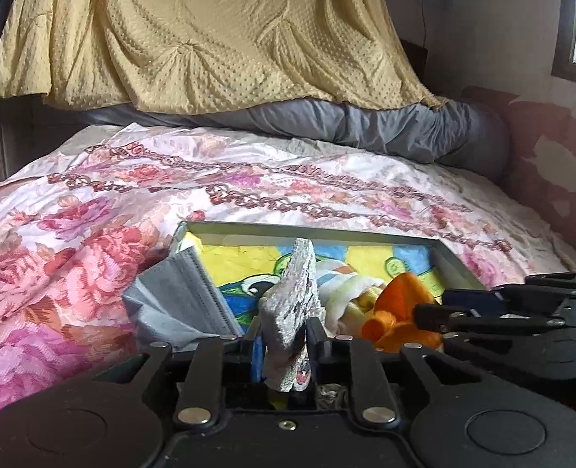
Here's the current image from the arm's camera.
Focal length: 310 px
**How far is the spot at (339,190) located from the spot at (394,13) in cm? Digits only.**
148.1

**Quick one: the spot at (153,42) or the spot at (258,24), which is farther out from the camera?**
spot at (258,24)

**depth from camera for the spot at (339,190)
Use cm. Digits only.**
61.1

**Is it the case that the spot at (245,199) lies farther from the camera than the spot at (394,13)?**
no

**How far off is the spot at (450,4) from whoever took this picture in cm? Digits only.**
128.7

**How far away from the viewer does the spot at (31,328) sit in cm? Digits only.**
17.5

